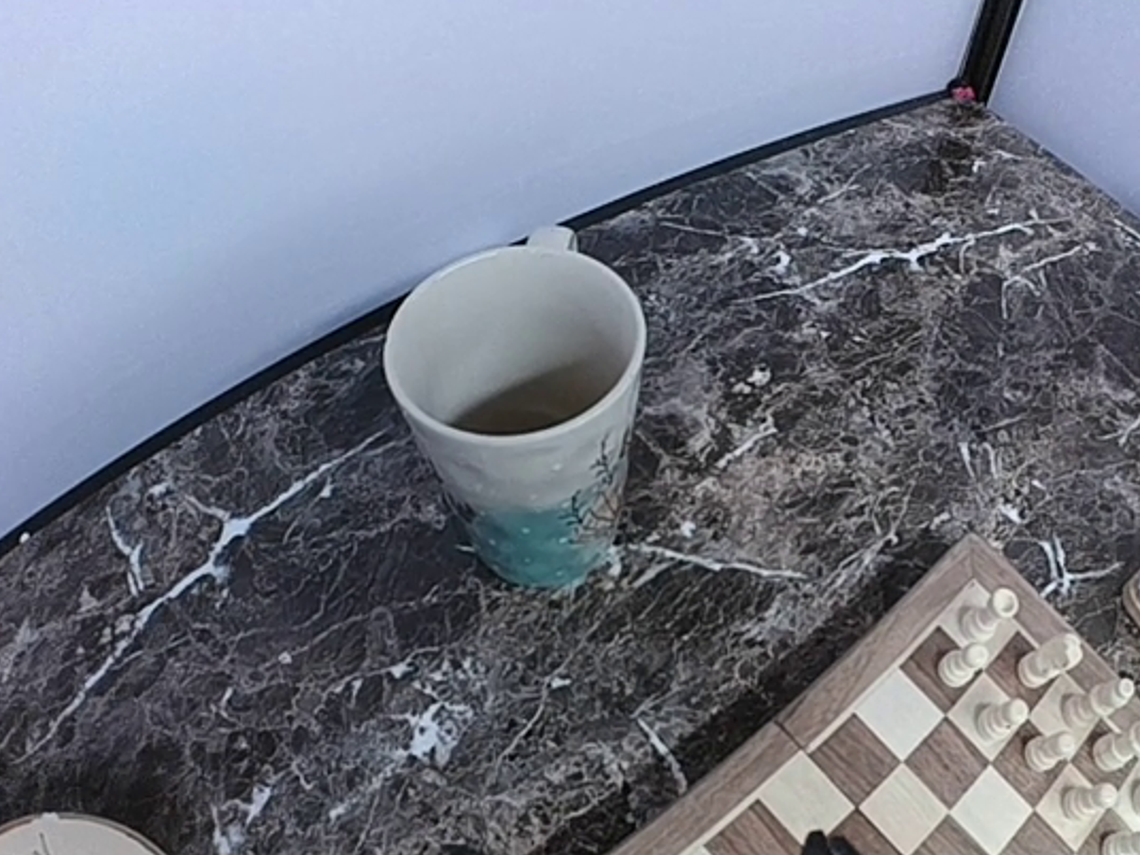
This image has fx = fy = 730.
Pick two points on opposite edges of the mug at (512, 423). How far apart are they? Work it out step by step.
Physical size: about 8.1 cm
Endpoints: (433, 464), (644, 358)
Size in the image = sqrt((644 - 433)^2 + (464 - 358)^2) = 236 px
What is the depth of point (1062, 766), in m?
0.275
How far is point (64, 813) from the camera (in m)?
0.271
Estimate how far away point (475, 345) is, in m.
0.292
